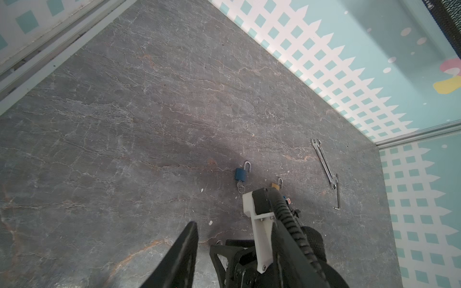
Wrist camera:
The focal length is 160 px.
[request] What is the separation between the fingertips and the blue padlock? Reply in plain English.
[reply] The Euclidean distance from the gripper fingertips to the blue padlock is 0.271 m.
